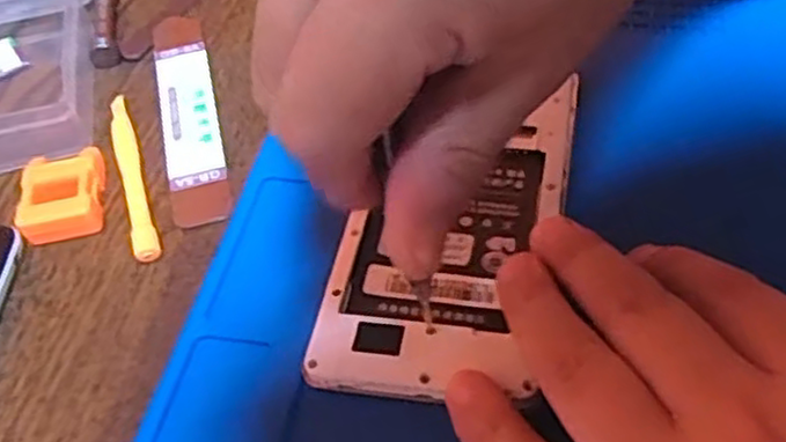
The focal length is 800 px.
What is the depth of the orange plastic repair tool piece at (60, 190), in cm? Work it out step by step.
Opposite edges: (61, 157), (61, 242)
Real span across the view ≈ 3.0 cm
Apparent span = 242 − 157 = 85 px
Depth = focal length × real span ÷ apparent span = 800 × 3.0 ÷ 85 = 28.2 cm
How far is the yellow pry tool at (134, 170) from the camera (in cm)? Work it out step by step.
Opposite edges: (116, 95), (149, 263)
Real span across the view ≈ 6.3 cm
Apparent span = √((149 − 116)² + (263 − 95)²) = 171 px
Depth = focal length × real span ÷ apparent span = 800 × 6.3 ÷ 171 = 29.5 cm
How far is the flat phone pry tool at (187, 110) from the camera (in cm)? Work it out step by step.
Opposite edges: (171, 16), (205, 226)
Real span across the view ≈ 8.3 cm
Apparent span = √((205 − 171)² + (226 − 16)²) = 213 px
Depth = focal length × real span ÷ apparent span = 800 × 8.3 ÷ 213 = 31.2 cm
